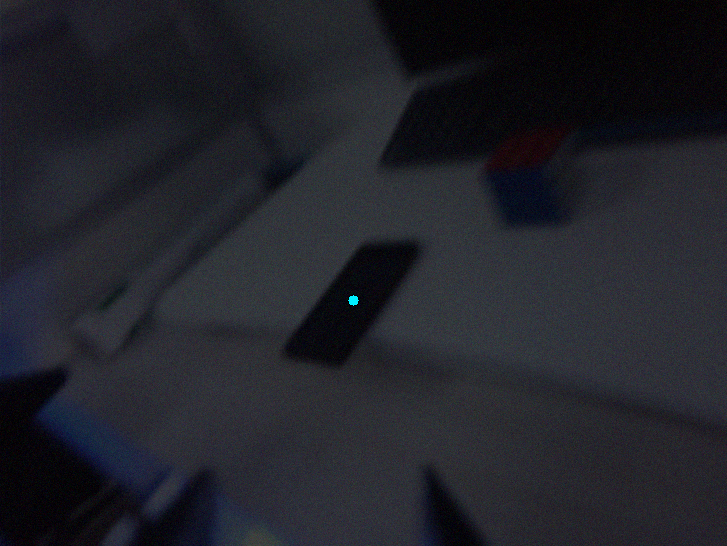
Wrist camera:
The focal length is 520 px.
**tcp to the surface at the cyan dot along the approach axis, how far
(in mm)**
306 mm

